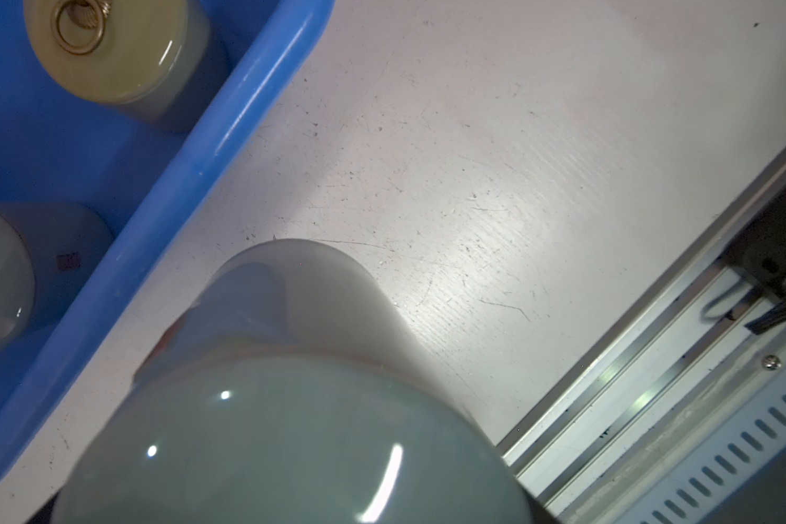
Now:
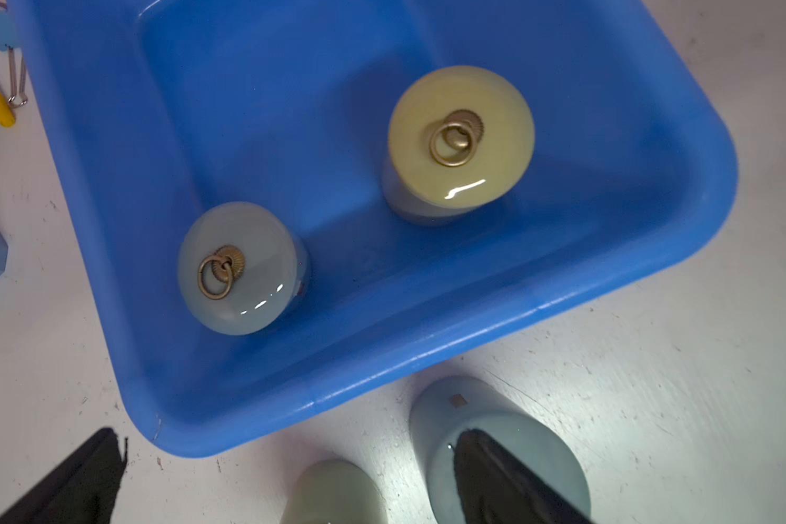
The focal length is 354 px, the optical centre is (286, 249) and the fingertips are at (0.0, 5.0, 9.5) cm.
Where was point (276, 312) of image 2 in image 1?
[17, 309]
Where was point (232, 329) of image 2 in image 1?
out of view
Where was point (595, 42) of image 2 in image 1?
out of view
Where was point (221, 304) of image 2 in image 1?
out of view
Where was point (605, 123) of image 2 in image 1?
out of view
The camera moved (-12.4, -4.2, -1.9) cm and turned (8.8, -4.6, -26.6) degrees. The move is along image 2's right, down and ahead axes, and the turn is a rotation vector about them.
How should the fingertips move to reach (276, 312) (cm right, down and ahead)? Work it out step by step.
Match in image 1: (17, 309)
Lens distortion: small
With the camera's turn undone = (17, 309) rotated by (-8.8, 4.6, 26.6) degrees = (46, 243)
Shift in x = 46 − 276 = -230 px
Pixels from centre = 46 − 286 = -240 px
Depth = (focal length × move right − pixels from centre × move ahead) / shift = (354 × (-12.4) − (-240) × (-1.9)) / (-230) = (-4389.6 − 456) / (-230) = -4845.6 / (-230) = 21.1 cm
Right of the camera ≈ -0.6 cm
Down from the camera ≈ 3.5 cm
From the fingertips = (right, down, depth) − fingertips = (-0.6, 3.5, 21.1) − (0.0, 5.0, 9.5) = (-0.6, -1.5, 11.6) cm
Between the fingers? no
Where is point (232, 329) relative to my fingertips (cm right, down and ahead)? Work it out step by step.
Match in image 1: out of view, so can't triangulate
Depth ≈ 22.1 cm
Right of the camera ≈ -3.4 cm
Down from the camera ≈ 4.7 cm
From the fingertips = (right, down, depth) − fingertips = (-3.4, 4.7, 22.1) − (0.0, 5.0, 9.5) = (-3.4, -0.3, 12.6) cm
Between the fingers? no
